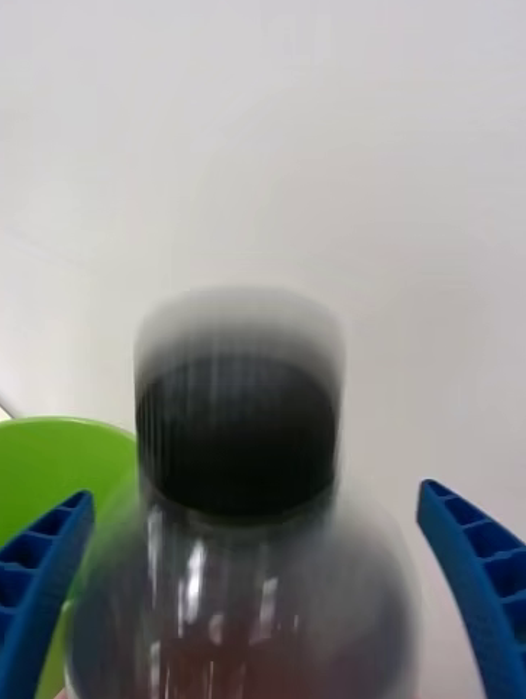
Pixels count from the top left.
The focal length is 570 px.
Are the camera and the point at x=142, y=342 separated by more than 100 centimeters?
No.

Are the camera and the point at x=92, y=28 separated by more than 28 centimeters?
Yes.

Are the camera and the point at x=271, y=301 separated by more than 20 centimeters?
Yes.

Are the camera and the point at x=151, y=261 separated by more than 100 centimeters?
No.

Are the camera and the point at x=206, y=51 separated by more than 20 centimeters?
Yes.

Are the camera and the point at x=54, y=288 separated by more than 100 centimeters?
No.

